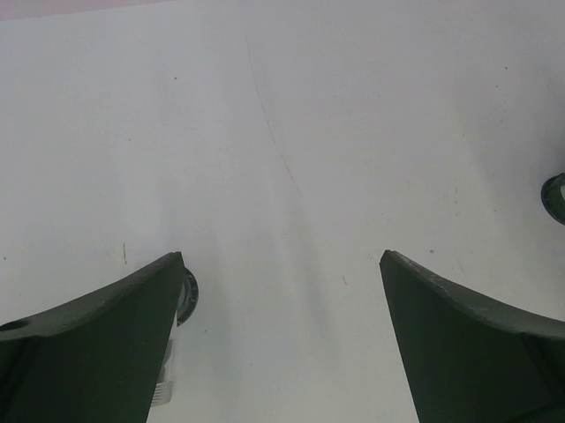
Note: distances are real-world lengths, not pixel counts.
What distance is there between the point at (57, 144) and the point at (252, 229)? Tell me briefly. About 10.3 inches, straight-line.
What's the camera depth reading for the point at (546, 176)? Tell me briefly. It's 16.4 inches away.
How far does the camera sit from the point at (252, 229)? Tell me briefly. It's about 15.0 inches away.
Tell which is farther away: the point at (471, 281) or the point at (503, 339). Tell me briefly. My answer is the point at (471, 281).
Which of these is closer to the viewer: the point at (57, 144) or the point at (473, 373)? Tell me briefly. The nearer one is the point at (473, 373).
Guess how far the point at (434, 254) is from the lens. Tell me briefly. 14.8 inches.
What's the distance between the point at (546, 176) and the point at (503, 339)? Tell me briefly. About 17.7 inches.
